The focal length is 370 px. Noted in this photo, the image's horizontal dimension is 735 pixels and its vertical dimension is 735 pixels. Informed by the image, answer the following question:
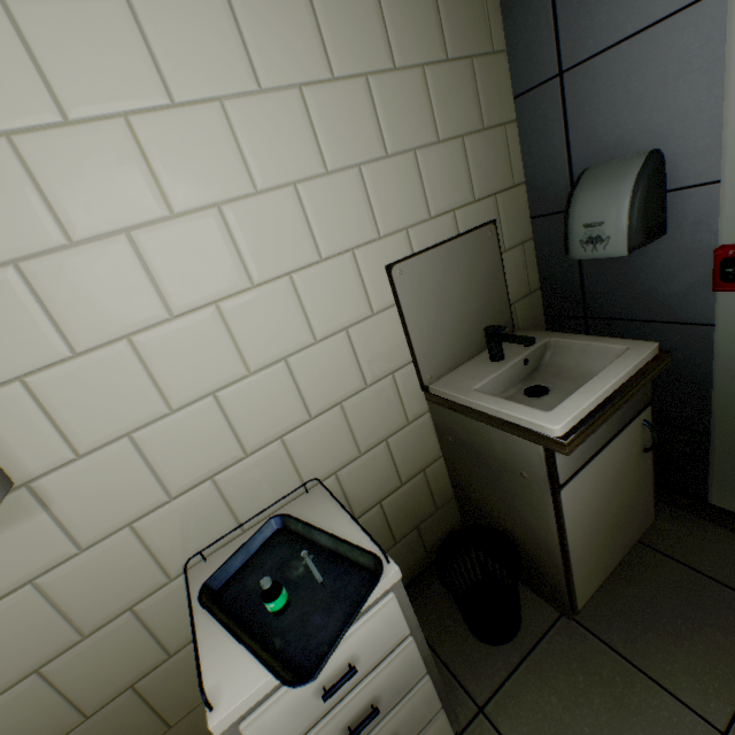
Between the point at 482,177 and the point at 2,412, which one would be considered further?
the point at 482,177

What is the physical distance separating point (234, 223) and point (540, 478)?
1.25 metres

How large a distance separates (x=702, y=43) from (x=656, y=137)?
0.24 metres

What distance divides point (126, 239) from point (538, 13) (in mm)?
1619

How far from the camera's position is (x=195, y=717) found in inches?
51.4

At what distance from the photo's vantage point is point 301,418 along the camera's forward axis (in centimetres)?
131

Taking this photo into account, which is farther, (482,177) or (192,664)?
(482,177)

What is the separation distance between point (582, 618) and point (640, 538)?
0.43 meters

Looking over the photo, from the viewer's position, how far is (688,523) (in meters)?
1.68

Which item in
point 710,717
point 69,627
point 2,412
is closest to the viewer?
point 2,412

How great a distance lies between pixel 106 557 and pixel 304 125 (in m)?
1.43

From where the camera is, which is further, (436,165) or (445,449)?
(445,449)

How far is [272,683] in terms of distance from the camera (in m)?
0.81

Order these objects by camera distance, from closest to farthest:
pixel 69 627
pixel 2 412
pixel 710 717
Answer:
pixel 2 412 < pixel 69 627 < pixel 710 717

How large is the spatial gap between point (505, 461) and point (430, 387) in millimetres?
402

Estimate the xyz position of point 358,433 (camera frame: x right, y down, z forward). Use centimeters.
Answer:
(-3, 26, 145)

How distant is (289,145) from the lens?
1132mm

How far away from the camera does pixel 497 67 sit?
4.85ft

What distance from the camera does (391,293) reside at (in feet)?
4.63

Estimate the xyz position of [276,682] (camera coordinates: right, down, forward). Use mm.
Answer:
(-203, 702, 818)

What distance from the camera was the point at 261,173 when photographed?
3.62 ft

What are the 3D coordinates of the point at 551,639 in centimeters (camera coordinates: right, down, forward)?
(72, 107, 145)

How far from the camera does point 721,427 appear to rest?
1454 mm
